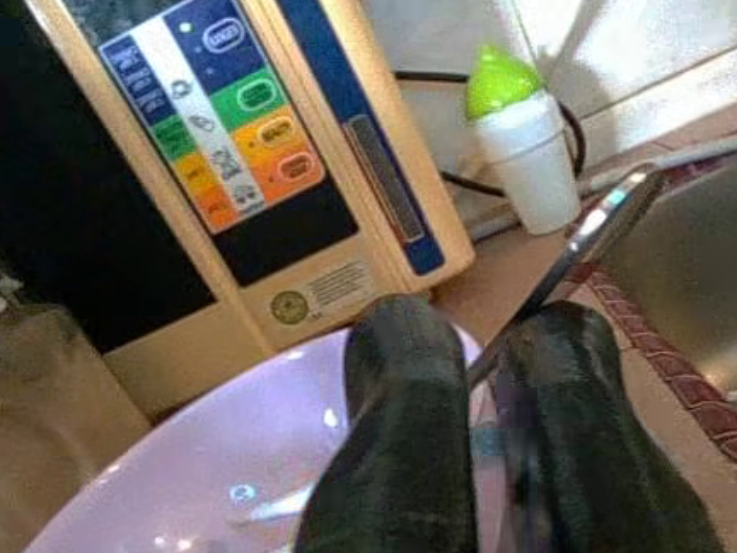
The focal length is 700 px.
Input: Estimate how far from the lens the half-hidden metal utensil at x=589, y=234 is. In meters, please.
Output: Close to 0.102 m.
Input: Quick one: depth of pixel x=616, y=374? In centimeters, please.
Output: Estimated at 8.6 cm.
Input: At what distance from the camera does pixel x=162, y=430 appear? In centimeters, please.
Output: It's 23.9 cm away.
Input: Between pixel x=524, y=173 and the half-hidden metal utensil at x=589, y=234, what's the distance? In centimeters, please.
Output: Looks like 31.6 cm.
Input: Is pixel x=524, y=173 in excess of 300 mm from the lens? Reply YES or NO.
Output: YES
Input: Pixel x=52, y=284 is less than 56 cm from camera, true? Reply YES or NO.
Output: YES
